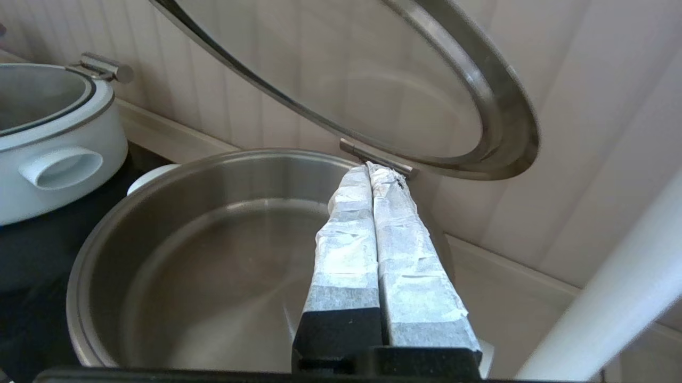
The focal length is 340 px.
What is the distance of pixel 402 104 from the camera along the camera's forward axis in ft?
1.376

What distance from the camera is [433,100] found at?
1.298 ft

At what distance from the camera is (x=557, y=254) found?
1.332 feet

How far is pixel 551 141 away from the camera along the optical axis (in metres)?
0.350

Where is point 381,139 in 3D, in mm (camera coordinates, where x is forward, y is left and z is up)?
(462, -53, 72)

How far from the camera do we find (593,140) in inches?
12.97

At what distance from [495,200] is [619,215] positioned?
0.120 meters

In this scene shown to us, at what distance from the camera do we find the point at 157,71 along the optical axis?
2.063ft

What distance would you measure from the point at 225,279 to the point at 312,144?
0.771 feet

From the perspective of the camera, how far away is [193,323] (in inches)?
13.35

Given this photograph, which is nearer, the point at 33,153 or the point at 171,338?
the point at 171,338

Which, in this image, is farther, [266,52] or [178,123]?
[178,123]

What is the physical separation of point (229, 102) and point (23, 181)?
0.290 meters

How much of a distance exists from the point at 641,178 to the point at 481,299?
0.215 metres

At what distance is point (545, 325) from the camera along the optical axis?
405 millimetres

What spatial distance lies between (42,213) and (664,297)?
2.093 ft

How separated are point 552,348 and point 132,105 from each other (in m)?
0.808

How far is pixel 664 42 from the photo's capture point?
27.3 centimetres

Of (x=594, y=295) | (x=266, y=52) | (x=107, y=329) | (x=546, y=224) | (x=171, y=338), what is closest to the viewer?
(x=594, y=295)

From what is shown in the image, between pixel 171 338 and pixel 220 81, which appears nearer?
pixel 171 338

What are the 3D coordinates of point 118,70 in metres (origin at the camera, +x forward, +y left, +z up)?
(0.584, 0.382, 0.210)

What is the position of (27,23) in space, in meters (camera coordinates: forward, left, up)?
(0.787, 0.722, 0.390)

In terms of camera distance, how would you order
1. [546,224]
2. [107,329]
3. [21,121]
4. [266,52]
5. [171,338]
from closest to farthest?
[107,329] < [171,338] < [546,224] < [266,52] < [21,121]
